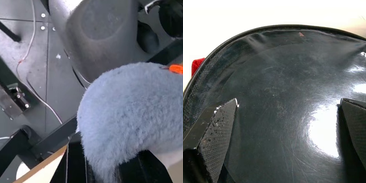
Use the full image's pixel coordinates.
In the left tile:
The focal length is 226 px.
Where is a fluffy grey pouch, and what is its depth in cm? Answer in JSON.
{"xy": [149, 108], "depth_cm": 7.2}
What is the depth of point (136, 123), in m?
0.071
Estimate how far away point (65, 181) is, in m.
0.068
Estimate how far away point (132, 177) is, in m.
0.065
